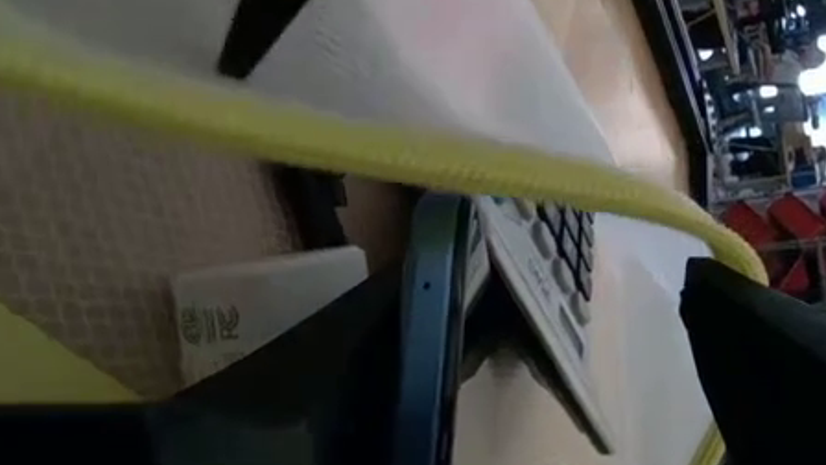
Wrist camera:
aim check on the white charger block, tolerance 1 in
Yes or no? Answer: no
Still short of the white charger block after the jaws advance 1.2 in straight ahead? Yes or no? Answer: no
